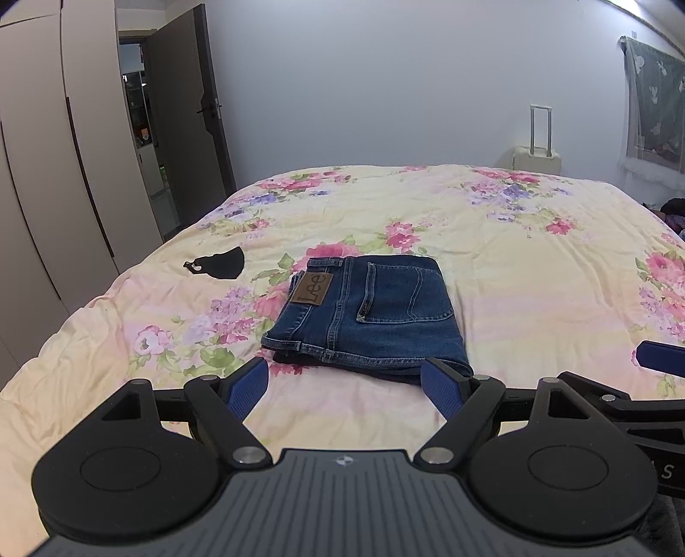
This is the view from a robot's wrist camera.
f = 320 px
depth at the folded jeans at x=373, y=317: 0.446 meters
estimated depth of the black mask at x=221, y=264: 0.693 meters
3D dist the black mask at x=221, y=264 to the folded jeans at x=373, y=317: 0.416 meters
